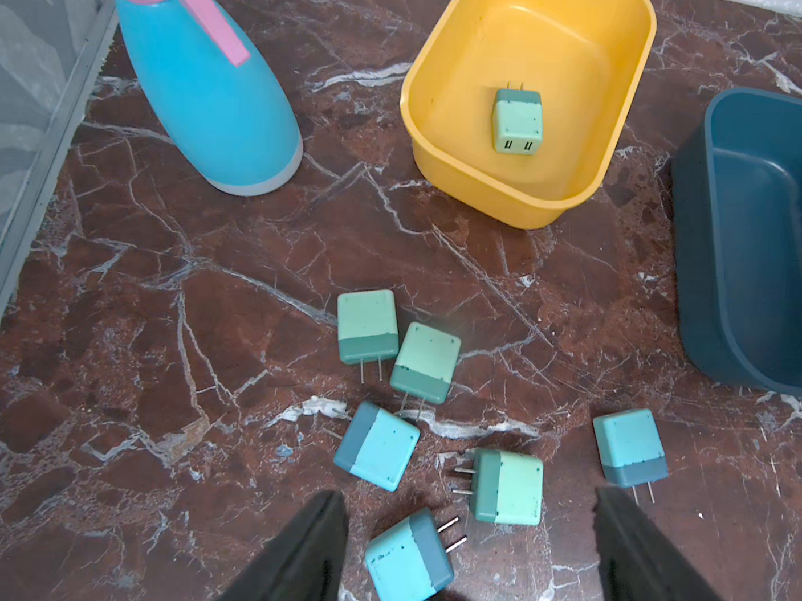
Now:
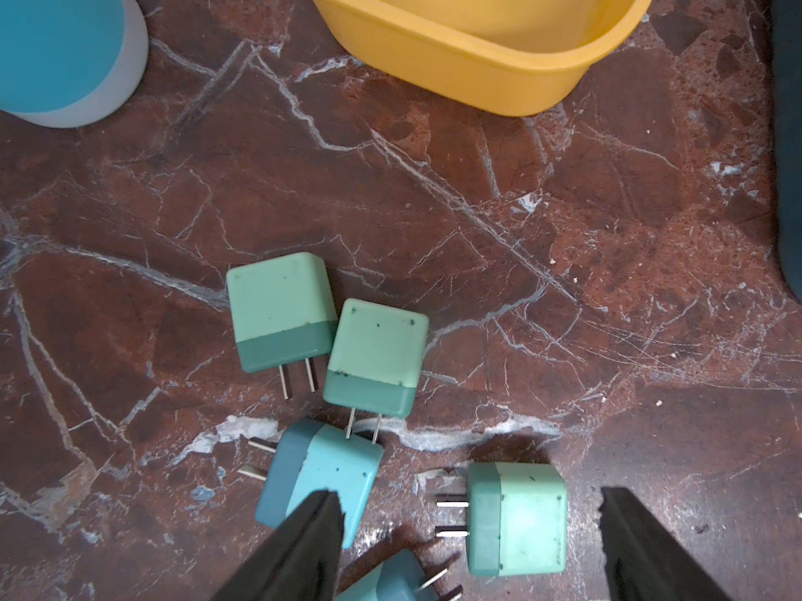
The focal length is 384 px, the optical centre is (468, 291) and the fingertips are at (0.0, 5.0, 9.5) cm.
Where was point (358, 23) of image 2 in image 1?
[435, 164]
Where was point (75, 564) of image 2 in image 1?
[179, 495]
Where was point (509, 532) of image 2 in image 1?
[504, 489]
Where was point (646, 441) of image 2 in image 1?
[595, 449]
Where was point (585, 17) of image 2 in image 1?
[566, 180]
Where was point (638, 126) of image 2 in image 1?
[594, 244]
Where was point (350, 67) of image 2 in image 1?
[423, 186]
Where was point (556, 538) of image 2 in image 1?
[535, 498]
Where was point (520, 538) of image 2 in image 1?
[511, 494]
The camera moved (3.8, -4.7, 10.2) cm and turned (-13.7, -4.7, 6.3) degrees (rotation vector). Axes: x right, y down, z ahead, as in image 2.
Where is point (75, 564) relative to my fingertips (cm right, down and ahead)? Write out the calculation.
Match in image 1: (179, 495)
Lens distortion: small
Corrected for the turn = (179, 495) rotated by (13.7, 4.7, -6.3) degrees = (265, 406)
Disparity in x = 265 - 75 = 190 px
Pixels from centre = 265 - 468 = -203 px
Depth = (focal length · move right - pixels from centre · move ahead) / disparity = (384 · 3.8 - (-203) · 10.2) / 190 = (1459.2 - (-2070.6)) / 190 = 3529.8 / 190 = 18.6 cm
Right of the camera ≈ -19.1 cm
Down from the camera ≈ 12.4 cm
From the fingertips = (right, down, depth) - fingertips = (-19.1, 12.4, 18.6) - (0.0, 5.0, 9.5) = (-19.1, 7.4, 9.1) cm
Between the fingers? no
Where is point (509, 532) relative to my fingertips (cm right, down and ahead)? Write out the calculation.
Match in image 1: (504, 489)
Lens distortion: small
Corrected for the turn = (504, 489) rotated by (13.7, 4.7, -6.3) degrees = (547, 379)
Disparity in y = 379 - 532 = -153 px
Pixels from centre = 379 - 291 = 88 px
Depth = (focal length · move down - pixels from centre · move ahead) / disparity = (384 · (-4.7) - 88 · 10.2) / (-153) = (-1804.8 - 897.6) / (-153) = -2702.4 / (-153) = 17.7 cm
Right of the camera ≈ 1.9 cm
Down from the camera ≈ 10.5 cm
From the fingertips = (right, down, depth) - fingertips = (1.9, 10.5, 17.7) - (0.0, 5.0, 9.5) = (1.9, 5.5, 8.2) cm
Between the fingers? no
